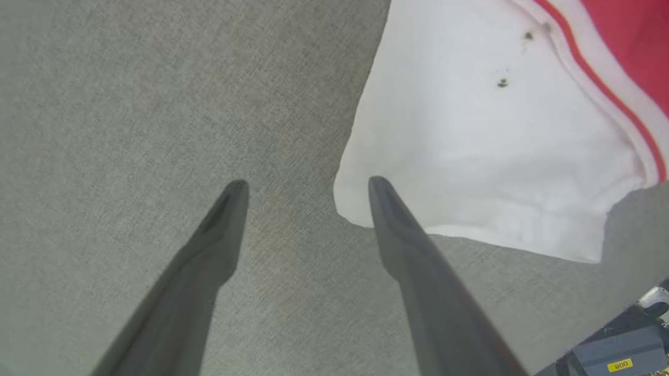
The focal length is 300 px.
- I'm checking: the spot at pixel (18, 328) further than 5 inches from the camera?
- Yep.
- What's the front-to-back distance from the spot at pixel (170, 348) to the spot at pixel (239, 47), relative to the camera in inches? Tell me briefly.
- Roughly 3.3 inches.
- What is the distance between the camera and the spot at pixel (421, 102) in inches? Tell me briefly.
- Roughly 5.6 inches from the viewpoint.
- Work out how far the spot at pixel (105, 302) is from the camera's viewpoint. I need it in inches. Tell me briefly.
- The depth is 8.6 inches.
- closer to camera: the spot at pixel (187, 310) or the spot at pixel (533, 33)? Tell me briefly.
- The spot at pixel (187, 310) is nearer.
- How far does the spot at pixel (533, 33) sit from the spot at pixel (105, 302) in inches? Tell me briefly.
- roughly 12.2 inches
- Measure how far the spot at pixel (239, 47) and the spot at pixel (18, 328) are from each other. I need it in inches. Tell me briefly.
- Around 13.0 inches.
